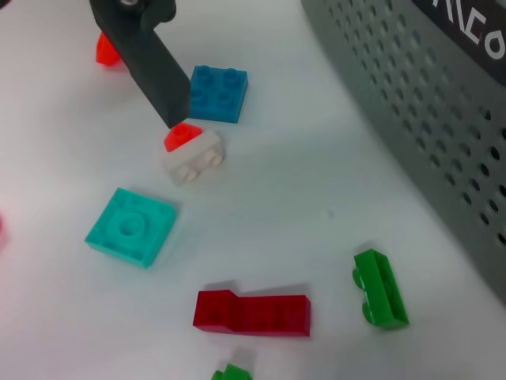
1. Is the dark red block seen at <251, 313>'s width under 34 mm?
yes
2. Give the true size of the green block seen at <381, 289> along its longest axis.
33 mm
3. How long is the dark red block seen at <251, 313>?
50 mm
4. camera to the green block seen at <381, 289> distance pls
201 mm
